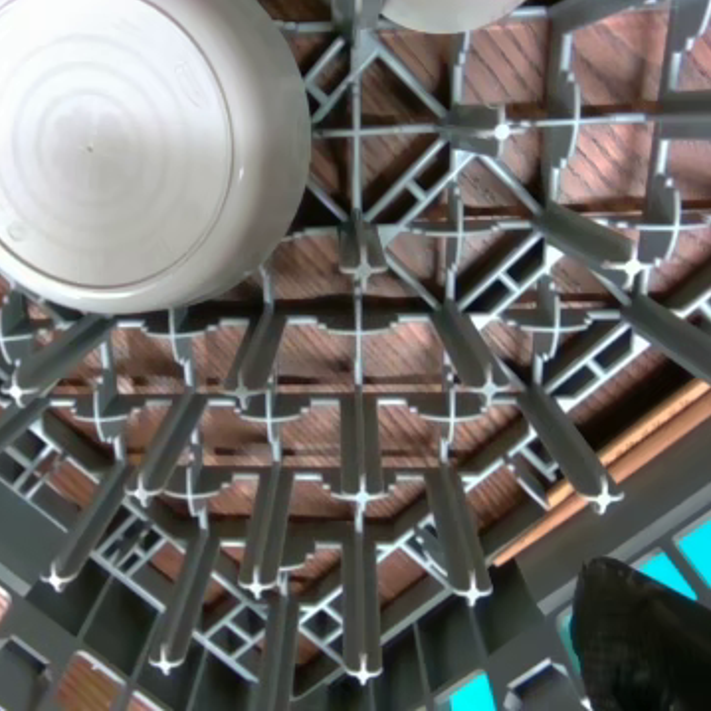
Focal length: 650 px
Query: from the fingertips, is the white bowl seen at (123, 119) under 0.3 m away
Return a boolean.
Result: true
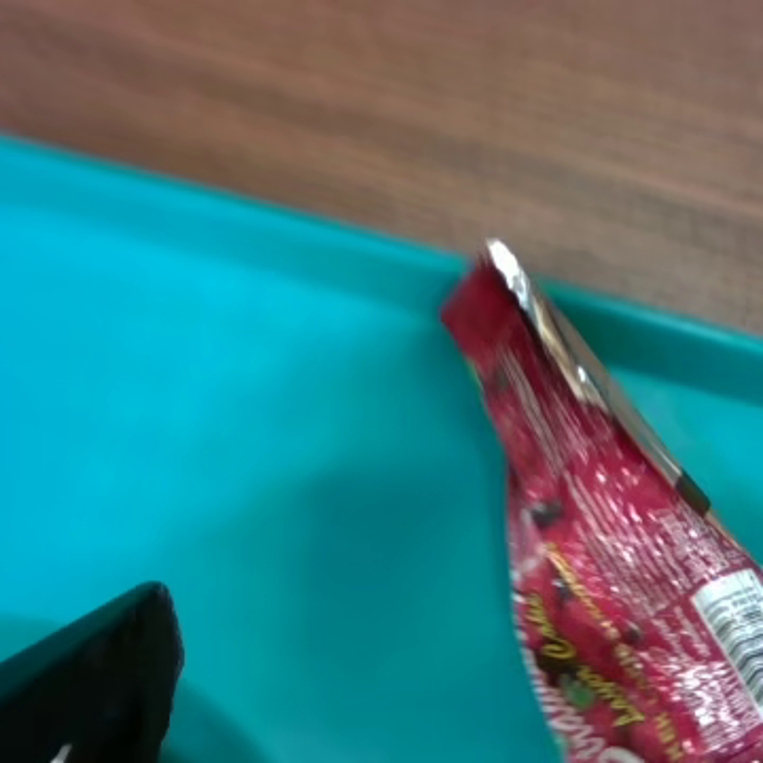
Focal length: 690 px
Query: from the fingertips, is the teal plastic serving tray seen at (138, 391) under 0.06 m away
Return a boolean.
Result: false
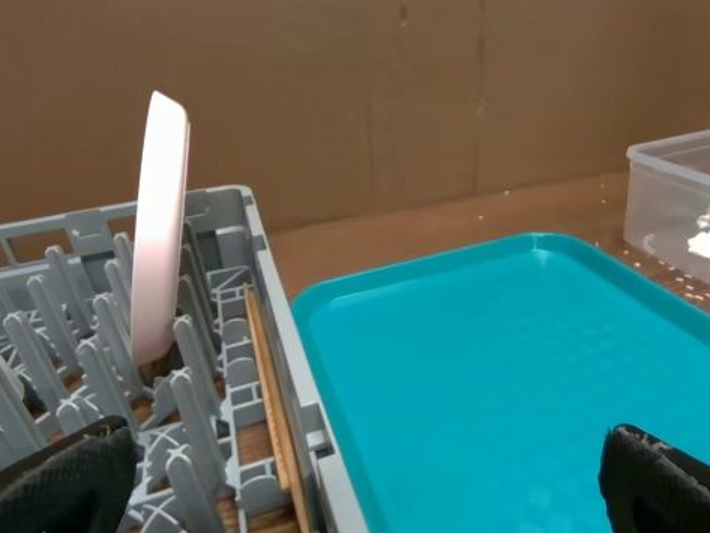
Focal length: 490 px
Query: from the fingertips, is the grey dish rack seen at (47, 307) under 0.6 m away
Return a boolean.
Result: true
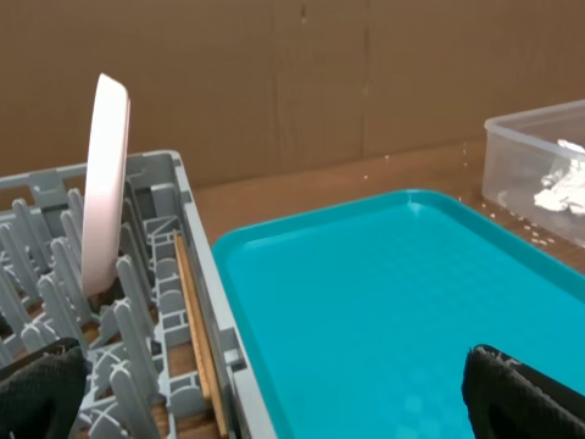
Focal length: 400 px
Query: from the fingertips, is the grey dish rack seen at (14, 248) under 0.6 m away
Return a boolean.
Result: true
